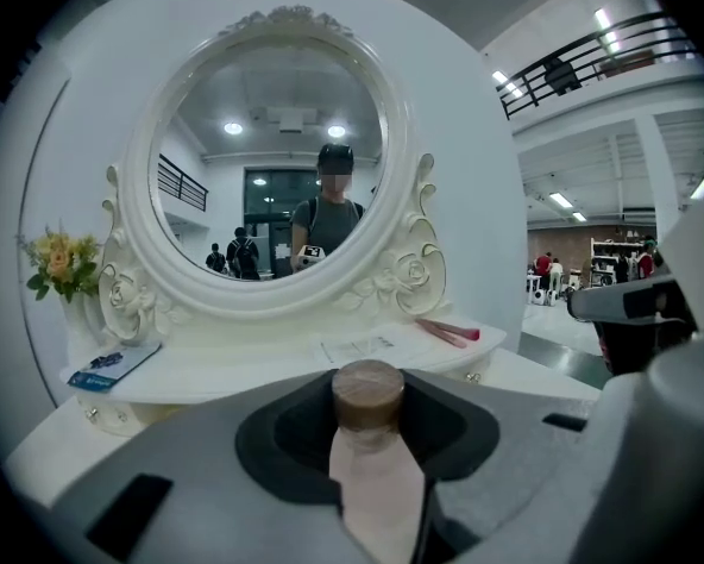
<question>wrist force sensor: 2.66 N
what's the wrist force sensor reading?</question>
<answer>2.66 N</answer>
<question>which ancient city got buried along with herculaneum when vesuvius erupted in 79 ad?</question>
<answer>pompeii</answer>
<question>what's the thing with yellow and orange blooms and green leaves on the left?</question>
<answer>it's a bunch of flowers in a pale vase.</answer>
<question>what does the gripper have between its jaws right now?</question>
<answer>it looks like it's holding a small bottle-like thing with a brown top and a pale pinkish body.</answer>
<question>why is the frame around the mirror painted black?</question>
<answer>it's not black, the mirror's frame is a creamy white.</answer>
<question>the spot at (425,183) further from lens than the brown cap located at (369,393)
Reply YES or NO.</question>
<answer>YES</answer>
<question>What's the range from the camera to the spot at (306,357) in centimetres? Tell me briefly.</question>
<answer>Maybe 21.6 centimeters.</answer>
